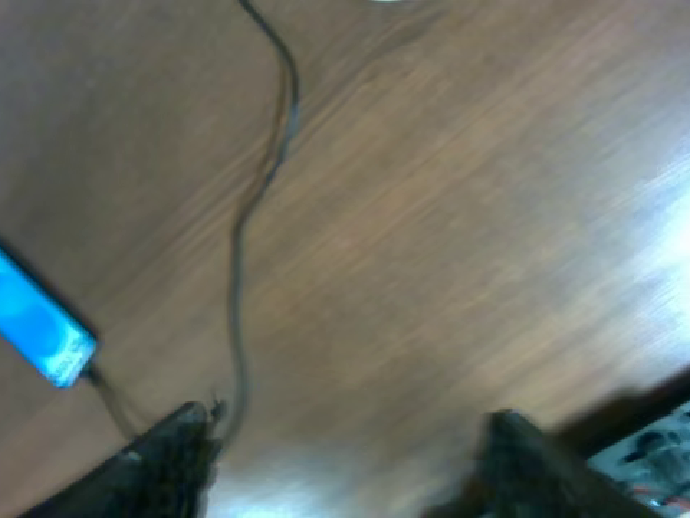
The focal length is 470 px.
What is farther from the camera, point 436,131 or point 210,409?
point 210,409

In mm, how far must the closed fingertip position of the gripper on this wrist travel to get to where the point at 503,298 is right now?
285

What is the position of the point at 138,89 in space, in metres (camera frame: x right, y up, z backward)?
(-0.175, 0.144, -0.399)

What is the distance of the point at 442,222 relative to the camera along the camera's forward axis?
0.35m

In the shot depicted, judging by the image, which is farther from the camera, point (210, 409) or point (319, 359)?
point (210, 409)

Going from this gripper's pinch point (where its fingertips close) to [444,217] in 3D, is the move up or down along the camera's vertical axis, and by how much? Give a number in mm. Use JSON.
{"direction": "up", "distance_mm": 66}

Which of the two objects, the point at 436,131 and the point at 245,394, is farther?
the point at 245,394

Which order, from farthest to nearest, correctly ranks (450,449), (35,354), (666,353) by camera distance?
1. (35,354)
2. (450,449)
3. (666,353)

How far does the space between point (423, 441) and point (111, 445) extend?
321 mm

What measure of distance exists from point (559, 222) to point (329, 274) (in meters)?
0.18

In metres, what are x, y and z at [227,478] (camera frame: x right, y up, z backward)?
(-0.113, -0.212, -0.451)

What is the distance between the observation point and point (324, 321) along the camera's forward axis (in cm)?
39.4

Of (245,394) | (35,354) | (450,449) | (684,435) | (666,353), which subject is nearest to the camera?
(684,435)

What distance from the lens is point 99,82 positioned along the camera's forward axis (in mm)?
407

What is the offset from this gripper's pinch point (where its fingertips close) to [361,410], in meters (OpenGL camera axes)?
(0.013, -0.096, -0.306)

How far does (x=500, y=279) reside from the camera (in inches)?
13.82

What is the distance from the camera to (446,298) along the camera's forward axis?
0.36m

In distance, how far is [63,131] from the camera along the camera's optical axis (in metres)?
0.42

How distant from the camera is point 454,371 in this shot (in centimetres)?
37.4

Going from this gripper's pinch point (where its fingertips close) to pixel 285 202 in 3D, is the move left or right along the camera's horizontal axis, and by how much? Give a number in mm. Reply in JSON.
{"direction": "left", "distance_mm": 50}

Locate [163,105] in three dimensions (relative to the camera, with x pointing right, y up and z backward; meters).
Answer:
(-0.153, 0.129, -0.396)

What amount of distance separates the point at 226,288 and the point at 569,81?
313mm

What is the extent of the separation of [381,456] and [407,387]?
0.232ft

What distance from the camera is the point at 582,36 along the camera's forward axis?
30.8cm

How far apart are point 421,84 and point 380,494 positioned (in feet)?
1.13

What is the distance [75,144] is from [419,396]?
14.85 inches

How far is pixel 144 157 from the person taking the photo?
0.41 m
